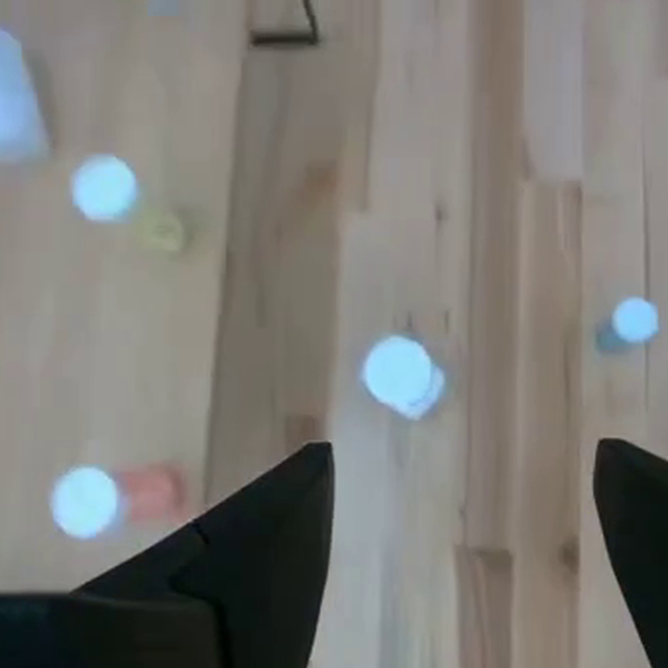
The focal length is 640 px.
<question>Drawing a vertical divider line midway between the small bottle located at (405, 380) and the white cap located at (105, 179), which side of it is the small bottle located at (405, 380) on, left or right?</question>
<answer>right</answer>
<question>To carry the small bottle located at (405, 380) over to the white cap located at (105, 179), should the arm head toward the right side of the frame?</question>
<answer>no</answer>
